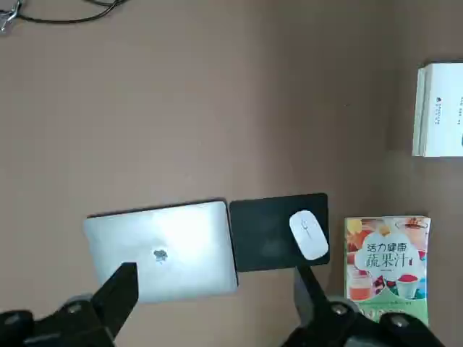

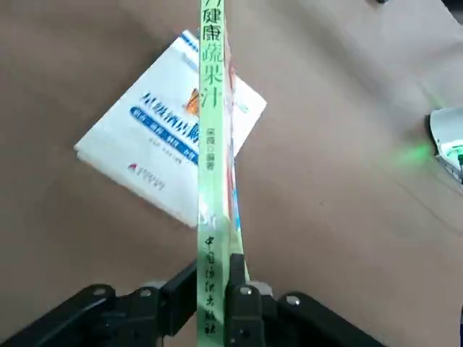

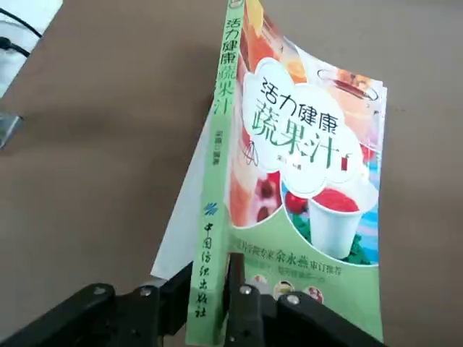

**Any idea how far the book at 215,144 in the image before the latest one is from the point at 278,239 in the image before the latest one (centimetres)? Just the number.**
37.7

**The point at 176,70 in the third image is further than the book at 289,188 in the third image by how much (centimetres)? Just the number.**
13.8

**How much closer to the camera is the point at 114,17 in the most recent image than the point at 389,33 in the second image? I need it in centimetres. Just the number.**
45.1

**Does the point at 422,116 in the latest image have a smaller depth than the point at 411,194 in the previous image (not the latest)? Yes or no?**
Yes.

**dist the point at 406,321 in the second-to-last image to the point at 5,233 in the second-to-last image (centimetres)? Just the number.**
71.3

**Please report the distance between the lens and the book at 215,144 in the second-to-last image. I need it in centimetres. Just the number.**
12.7

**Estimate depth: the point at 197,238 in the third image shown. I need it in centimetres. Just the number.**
12.4

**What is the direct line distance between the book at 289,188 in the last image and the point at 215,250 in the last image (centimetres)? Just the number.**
10.1

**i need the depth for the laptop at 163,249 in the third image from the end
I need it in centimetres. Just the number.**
59.9

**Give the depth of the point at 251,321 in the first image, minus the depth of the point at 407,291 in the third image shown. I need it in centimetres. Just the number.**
38.5

